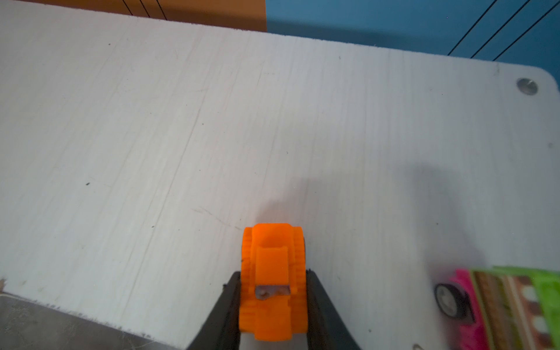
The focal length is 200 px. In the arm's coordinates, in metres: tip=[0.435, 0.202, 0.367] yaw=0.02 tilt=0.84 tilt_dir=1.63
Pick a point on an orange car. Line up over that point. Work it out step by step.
Orange car: pixel (270, 251)
Spot straight below the gripper: (271, 281)
Error right in the picture ~ 0.001 m
Error up in the picture ~ 0.013 m
Picture right, in the arm's axes = (cos(yaw), sin(yaw)) = (cos(0.02), sin(0.02)) = (1.000, 0.020)
Picture up, in the arm's axes = (-sin(yaw), cos(yaw)) = (-0.020, 1.000)
Move = error right * picture right + error up * picture up = 0.001 * (1.000, 0.020) + 0.013 * (-0.020, 1.000) = (0.001, 0.013) m
Goal = tip + move = (0.435, 0.202) + (0.001, 0.013) = (0.436, 0.215) m
Length of the move = sqrt(0.001**2 + 0.013**2) = 0.013 m
Lined up already (within 0.02 m)? 0.013 < 0.02, so yes
